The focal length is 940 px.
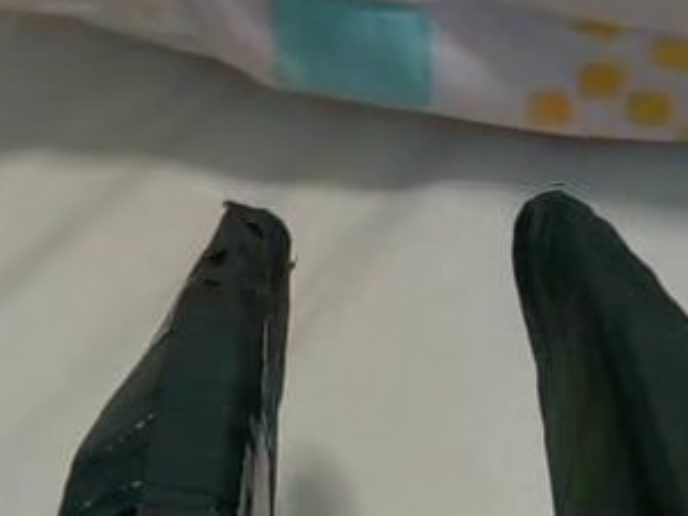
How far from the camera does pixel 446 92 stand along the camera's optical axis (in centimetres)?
20.6

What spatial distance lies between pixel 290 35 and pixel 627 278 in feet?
0.432

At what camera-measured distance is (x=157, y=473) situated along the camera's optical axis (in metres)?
0.068

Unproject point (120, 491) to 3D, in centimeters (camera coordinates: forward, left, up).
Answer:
(6.8, 1.6, -1.7)

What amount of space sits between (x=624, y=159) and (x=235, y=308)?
6.42 inches

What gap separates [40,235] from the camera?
0.786 ft

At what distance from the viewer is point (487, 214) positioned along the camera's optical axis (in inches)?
8.90

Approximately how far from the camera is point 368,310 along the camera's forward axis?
22.1 centimetres

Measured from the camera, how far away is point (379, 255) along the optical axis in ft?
0.741

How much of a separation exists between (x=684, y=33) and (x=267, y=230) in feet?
0.379

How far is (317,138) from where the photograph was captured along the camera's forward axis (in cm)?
23.9

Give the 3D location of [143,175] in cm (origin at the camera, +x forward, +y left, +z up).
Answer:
(24.3, 5.3, 2.2)

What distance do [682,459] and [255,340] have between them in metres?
0.035

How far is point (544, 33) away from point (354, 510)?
107 mm

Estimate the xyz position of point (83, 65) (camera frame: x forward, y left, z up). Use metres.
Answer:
(0.257, 0.074, 0.054)

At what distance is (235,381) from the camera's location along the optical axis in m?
0.076

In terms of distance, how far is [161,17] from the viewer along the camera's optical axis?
20.6cm
